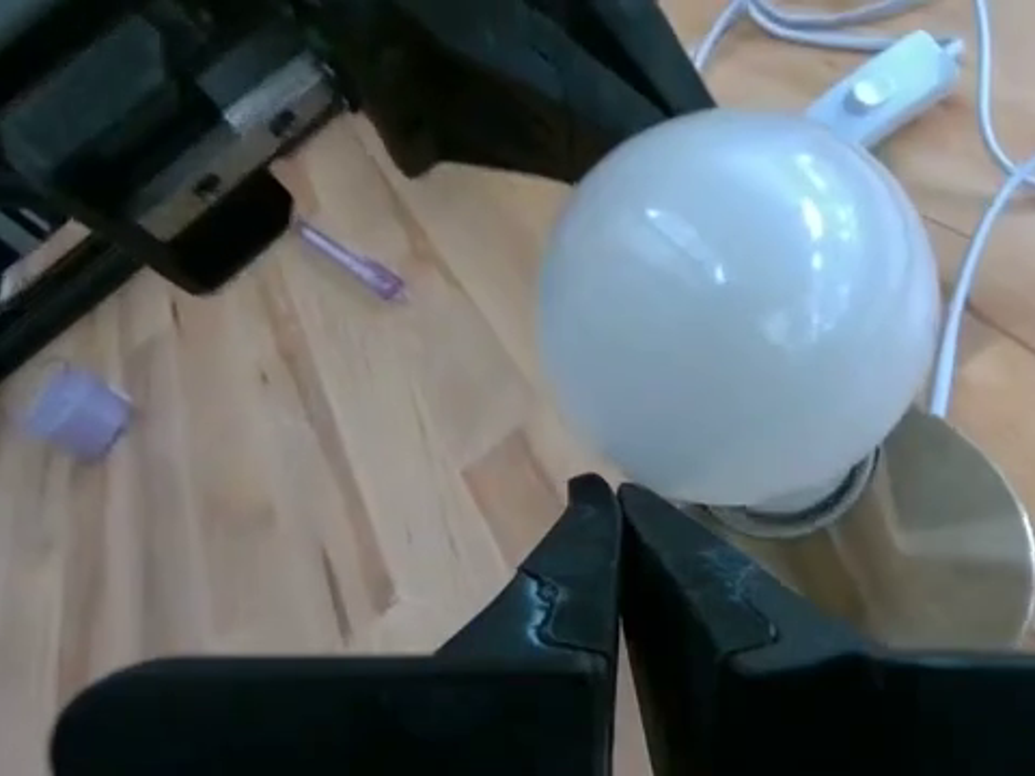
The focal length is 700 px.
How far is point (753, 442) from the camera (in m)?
0.105
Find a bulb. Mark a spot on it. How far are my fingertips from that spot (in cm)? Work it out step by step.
Where the fingertips would meet: pixel (620, 511), depth ≈ 10.9 cm
Bulb: pixel (738, 283), depth ≈ 10.0 cm
Ahead = object depth - fingertip depth = 10.0 - 10.9 = -0.9 cm
Right of the fingertips ≈ 1.6 cm
Down from the fingertips ≈ -3.4 cm
Distance = √(ahead² + right² + down²) = √((-0.9)² + 1.6² + (-3.4)²) = 3.9 cm
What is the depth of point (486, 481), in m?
0.276
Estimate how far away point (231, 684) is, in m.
0.035
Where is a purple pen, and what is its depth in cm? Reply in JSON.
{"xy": [369, 270], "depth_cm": 38.0}
